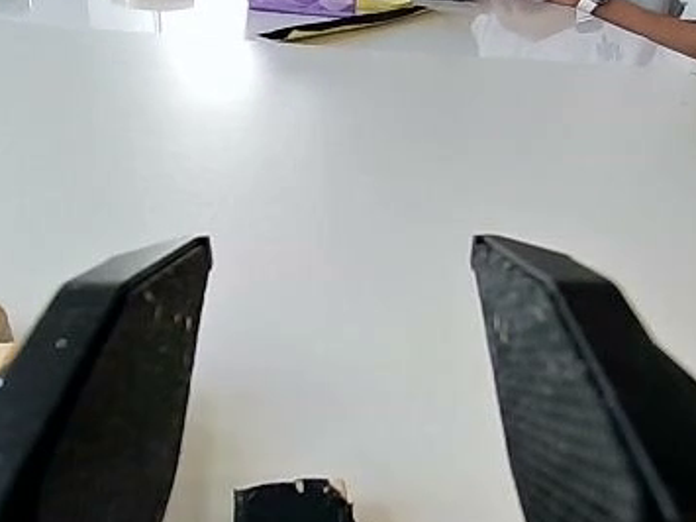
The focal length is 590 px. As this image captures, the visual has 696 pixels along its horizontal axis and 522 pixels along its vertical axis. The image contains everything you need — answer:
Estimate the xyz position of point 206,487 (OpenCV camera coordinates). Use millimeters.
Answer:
(-31, 50, 138)

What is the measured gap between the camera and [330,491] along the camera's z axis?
12.2 centimetres

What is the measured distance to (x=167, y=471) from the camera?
0.085 metres

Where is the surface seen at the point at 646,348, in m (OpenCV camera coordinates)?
(0.032, 0.009, 0.064)

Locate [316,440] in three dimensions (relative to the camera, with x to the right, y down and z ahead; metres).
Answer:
(-0.008, 0.043, 0.149)

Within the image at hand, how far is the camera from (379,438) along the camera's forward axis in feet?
0.495

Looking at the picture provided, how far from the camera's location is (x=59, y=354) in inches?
2.49

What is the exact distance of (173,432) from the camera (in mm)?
87

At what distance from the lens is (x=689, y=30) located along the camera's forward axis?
2.574ft

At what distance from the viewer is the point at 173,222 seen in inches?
9.00

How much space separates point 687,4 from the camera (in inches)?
31.57

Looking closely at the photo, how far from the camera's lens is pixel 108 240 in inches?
8.46
